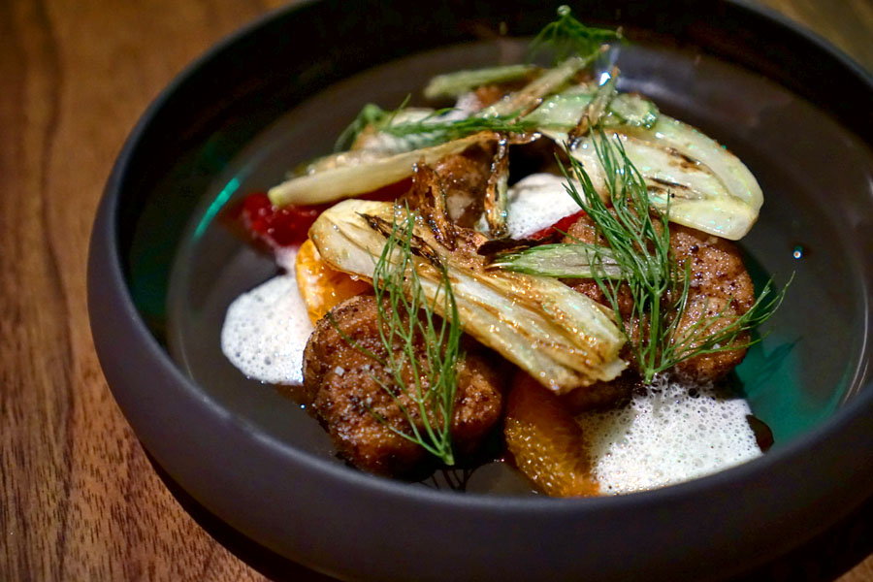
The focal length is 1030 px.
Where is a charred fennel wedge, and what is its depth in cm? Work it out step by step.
Position in the image: (487, 299)
Endpoints: (321, 214), (624, 366)
Size in pixels = sqrt((624 - 321)^2 + (366 - 214)^2) = 339 px
Real size ≈ 8.5 cm
Distance = focal length * real size / size in pixels = 1030 * 8.5 / 339 = 25.8 cm
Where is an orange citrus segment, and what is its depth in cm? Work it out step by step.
Position in the image: (547, 441)
Endpoints: (513, 381), (577, 496)
Size in pixels = sqrt((577 - 513)^2 + (496 - 381)^2) = 132 px
Real size ≈ 3.3 cm
Distance = focal length * real size / size in pixels = 1030 * 3.3 / 132 = 25.8 cm
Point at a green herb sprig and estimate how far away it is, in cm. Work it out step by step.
Position in the image: (417, 340)
Endpoints: (396, 207), (444, 463)
Size in pixels = sqrt((444 - 396)^2 + (463 - 207)^2) = 260 px
Real size ≈ 6.6 cm
Distance = focal length * real size / size in pixels = 1030 * 6.6 / 260 = 26.1 cm
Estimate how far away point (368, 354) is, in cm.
26.0
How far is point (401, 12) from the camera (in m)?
0.366
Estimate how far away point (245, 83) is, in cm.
35.2
